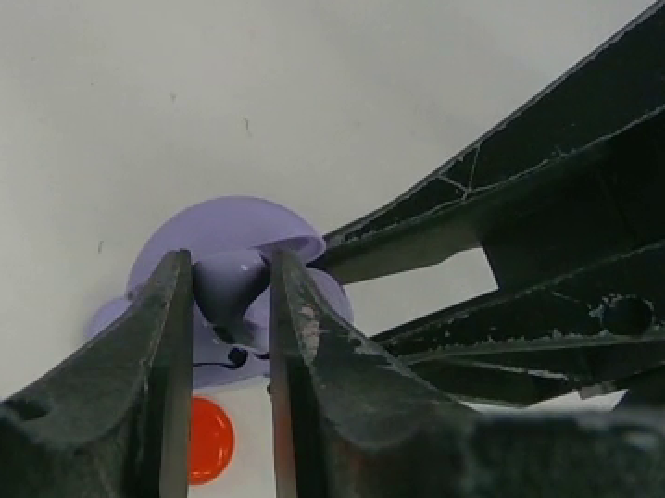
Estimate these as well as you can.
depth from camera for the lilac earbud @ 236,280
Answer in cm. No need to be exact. roughly 15 centimeters
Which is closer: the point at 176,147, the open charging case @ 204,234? the open charging case @ 204,234
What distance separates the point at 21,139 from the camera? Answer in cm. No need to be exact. roughly 48 centimeters
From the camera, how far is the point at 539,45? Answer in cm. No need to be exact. roughly 60 centimeters
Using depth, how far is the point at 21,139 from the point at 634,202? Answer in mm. roughly 422 millimeters
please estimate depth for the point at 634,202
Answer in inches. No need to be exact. roughly 7 inches
